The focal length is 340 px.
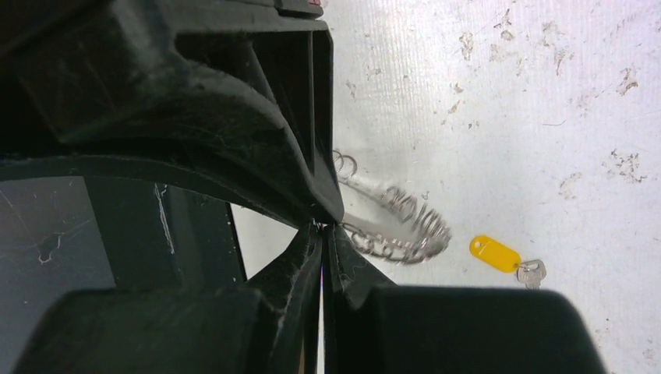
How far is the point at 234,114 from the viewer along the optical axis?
0.211 ft

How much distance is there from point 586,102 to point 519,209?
0.339 feet

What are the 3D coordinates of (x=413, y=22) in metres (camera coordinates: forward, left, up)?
(0.276, -0.070, 0.134)

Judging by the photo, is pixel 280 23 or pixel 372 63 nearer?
pixel 280 23

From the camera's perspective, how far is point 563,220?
299 millimetres

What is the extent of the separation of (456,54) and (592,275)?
0.237 meters

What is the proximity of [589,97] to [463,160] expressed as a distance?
4.44 inches

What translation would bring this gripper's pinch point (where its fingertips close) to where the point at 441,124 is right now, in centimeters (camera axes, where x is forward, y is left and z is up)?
(14.1, -10.0, 7.1)

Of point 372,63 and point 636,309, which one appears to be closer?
point 372,63

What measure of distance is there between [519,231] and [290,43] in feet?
0.933

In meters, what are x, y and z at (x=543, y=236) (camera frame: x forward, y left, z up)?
(0.303, -0.195, -0.045)

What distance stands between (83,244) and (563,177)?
1.504ft

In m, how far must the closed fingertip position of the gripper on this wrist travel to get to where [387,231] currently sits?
0.180

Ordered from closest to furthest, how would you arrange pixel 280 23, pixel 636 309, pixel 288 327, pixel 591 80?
pixel 288 327 < pixel 280 23 < pixel 591 80 < pixel 636 309

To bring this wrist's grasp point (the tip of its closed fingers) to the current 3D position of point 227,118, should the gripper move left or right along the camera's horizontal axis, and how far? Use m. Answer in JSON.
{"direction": "left", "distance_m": 0.016}

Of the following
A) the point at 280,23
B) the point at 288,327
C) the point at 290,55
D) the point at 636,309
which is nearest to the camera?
the point at 288,327

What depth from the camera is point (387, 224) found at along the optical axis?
31.6cm

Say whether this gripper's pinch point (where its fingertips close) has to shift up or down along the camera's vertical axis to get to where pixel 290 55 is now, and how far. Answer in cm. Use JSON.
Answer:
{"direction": "up", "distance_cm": 6.0}

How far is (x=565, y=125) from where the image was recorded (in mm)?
283

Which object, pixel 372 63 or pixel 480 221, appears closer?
pixel 372 63

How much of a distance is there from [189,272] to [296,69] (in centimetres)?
28.7

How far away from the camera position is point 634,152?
0.929ft

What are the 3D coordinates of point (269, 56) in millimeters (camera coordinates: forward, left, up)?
(107, 19, 41)

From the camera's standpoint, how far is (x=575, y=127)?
28.3cm

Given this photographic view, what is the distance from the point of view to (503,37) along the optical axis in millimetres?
273

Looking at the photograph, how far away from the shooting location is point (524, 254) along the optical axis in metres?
0.308

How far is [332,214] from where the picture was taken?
0.137 m
